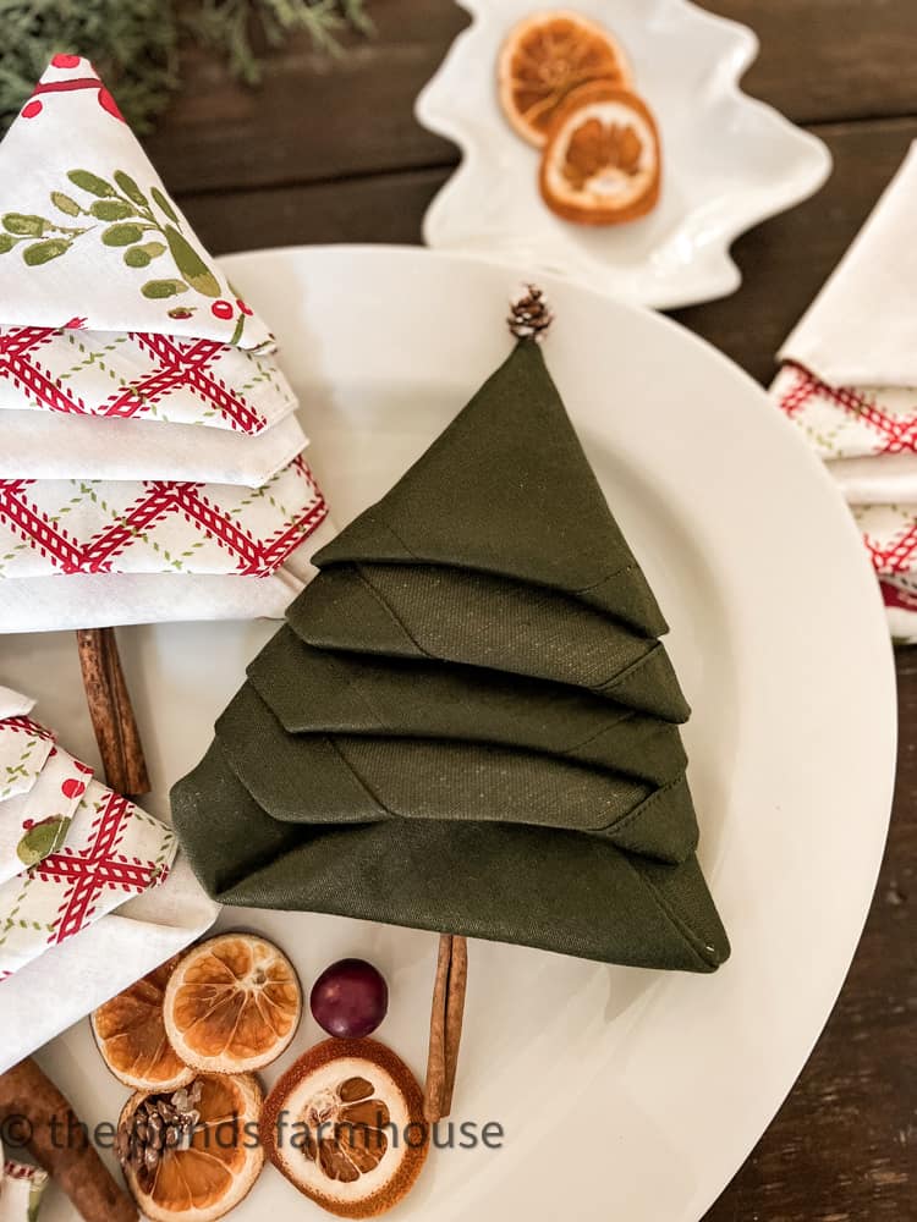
the dried citrus slice seen at (602, 158) vs the cinnamon stick seen at (445, 1027) farther = the dried citrus slice
distance from camera to the red grape = 0.47 m
measured depth of the green christmas tree napkin seen at (471, 714) = 0.43 m
camera-to-pixel (122, 863) distance = 0.45 m
pixel (184, 590) z distance from camera = 0.47 m
the pinecone seen at (158, 1130) depth = 0.46 m
